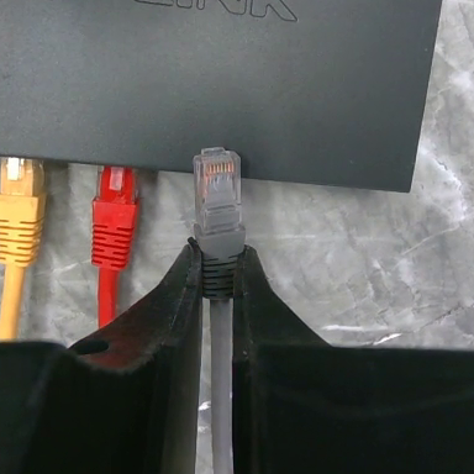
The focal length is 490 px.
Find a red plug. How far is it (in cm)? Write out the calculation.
Pixel: (114, 209)
Opposite edges: (93, 246), (130, 247)
Size in pixels = √((130 - 93)² + (247 - 246)²) = 37 px
True size ≈ 1.1 cm
Depth = focal length × true size / size in pixels = 490 × 1.1 / 37 = 14.6 cm
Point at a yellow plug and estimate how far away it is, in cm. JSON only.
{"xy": [19, 203], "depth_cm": 14.1}
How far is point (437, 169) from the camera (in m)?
0.170
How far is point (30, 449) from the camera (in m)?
0.030
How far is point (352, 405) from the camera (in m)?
0.031
